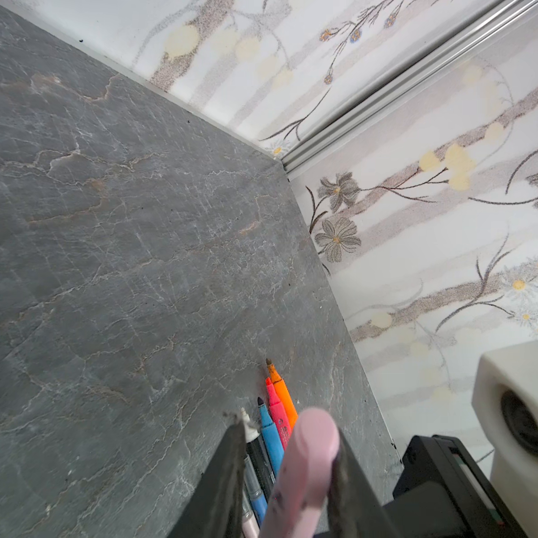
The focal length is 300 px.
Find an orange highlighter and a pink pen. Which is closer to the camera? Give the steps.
Orange highlighter: pixel (277, 379), depth ≈ 33.4 cm
Pink pen: pixel (295, 509), depth ≈ 7.2 cm
Comparison: 7.2 < 33.4
Answer: pink pen
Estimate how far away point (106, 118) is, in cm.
28.4
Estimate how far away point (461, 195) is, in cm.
60.5
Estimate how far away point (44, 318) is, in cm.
18.1
